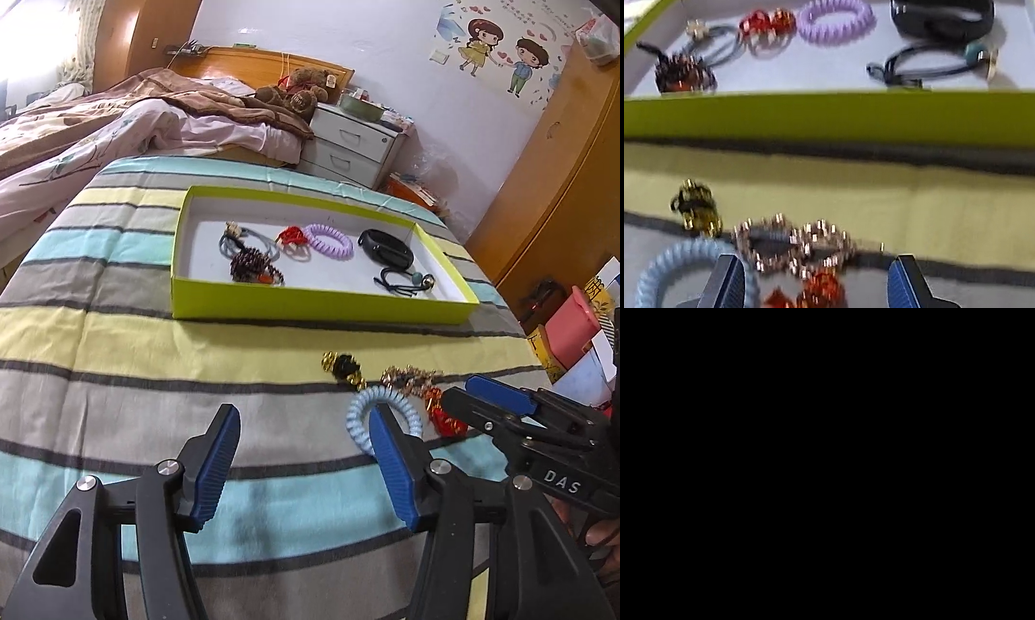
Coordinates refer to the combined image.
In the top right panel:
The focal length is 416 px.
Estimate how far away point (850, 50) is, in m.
0.240
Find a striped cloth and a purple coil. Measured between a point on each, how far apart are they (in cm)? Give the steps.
Striped cloth: pixel (1019, 183), depth ≈ 15.8 cm
Purple coil: pixel (837, 18), depth ≈ 27.1 cm
Offset across the image ≈ 12.8 cm
Depth offset = 27.1 - 15.8 = 11.3 cm
Straight-line distance = √(offset across the image² + depth offset²) = √(12.8² + 11.3²) = 17.1 cm
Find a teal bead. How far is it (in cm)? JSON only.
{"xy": [977, 52], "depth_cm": 19.7}
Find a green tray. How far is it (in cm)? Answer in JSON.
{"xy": [816, 116], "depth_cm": 18.4}
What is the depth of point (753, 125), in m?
0.201
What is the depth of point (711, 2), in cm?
32.1
